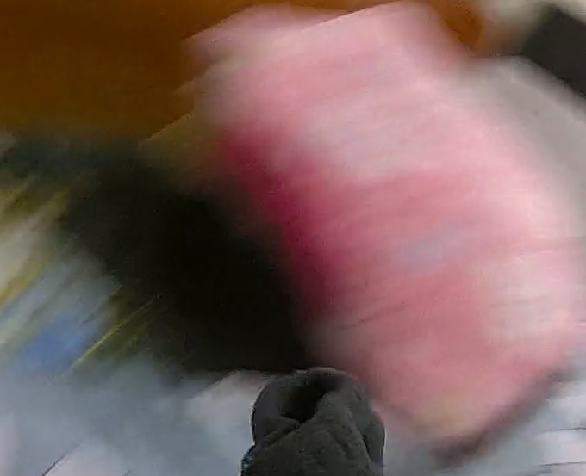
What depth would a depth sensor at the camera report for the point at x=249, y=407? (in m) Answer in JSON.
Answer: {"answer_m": 0.36}
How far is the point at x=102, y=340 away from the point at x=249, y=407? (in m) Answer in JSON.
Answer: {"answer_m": 0.14}
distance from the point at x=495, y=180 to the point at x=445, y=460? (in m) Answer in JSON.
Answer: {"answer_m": 0.24}
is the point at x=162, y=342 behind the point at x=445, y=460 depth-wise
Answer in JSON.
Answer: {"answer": true}
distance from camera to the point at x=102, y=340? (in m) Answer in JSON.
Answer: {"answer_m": 0.40}
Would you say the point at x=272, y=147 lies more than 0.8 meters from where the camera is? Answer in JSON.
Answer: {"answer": false}
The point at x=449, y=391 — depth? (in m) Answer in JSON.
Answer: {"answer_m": 0.35}
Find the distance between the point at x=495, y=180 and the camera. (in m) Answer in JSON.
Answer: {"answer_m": 0.42}
